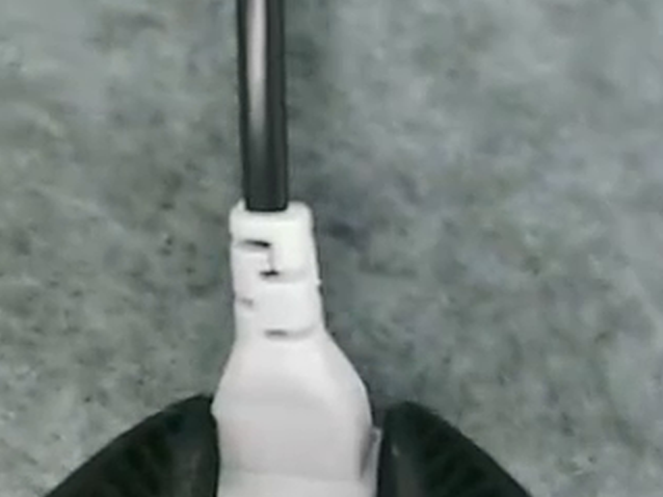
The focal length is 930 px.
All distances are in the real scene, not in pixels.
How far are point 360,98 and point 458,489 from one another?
45mm

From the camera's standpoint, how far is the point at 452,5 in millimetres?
101

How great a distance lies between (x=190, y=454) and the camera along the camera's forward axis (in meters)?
0.11

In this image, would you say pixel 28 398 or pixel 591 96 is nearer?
pixel 591 96

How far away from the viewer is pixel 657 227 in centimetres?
10.8

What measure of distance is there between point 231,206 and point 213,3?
0.02 m

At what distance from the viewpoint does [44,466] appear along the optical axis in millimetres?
133

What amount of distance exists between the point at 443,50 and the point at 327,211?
0.076 ft

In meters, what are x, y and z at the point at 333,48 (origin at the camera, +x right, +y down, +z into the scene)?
(0.000, -0.022, 0.104)

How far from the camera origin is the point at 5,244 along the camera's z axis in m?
0.12

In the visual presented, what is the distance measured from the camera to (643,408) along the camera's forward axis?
11.8 cm

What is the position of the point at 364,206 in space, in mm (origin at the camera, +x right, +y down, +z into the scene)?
(4, -5, 112)

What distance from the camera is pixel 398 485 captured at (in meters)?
0.11

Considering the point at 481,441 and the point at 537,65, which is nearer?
the point at 537,65

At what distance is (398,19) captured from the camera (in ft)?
0.34

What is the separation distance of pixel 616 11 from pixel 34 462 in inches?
3.82

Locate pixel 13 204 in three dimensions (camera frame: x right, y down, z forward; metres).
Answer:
(-0.039, -0.005, 0.117)

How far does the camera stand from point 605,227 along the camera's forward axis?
4.30 inches

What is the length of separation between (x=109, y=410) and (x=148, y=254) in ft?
0.08

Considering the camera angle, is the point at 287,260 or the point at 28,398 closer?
the point at 287,260
